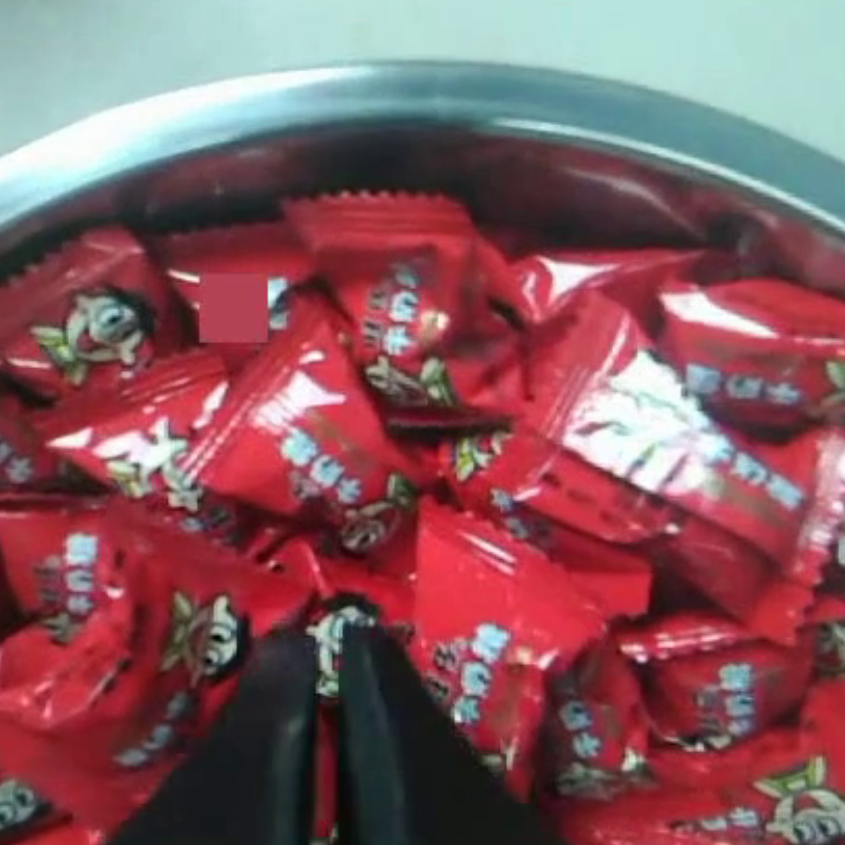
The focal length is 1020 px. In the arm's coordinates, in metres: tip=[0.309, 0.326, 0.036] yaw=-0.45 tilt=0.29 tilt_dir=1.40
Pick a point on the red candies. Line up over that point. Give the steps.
Red candies: at (297, 441)
Spot straight below the gripper: (341, 642)
Offset right in the image ≈ -0.007 m
Offset up in the image ≈ 0.028 m
Image right, in the arm's axes = (cos(yaw), sin(yaw)) = (cos(-0.45), sin(-0.45)) = (0.900, -0.435)
Image up, in the arm's axes = (-sin(yaw), cos(yaw)) = (0.435, 0.900)
Move = offset right · image right + offset up · image up = -0.007 · (0.900, -0.435) + 0.028 · (0.435, 0.900) = (0.006, 0.028) m
New position = tip + move = (0.309, 0.326) + (0.006, 0.028) = (0.315, 0.354) m
Distance to move = √(0.006² + 0.028²) = 0.029 m
Lined up to begin with (within 0.02 m)? 0.029 ≥ 0.02, so no
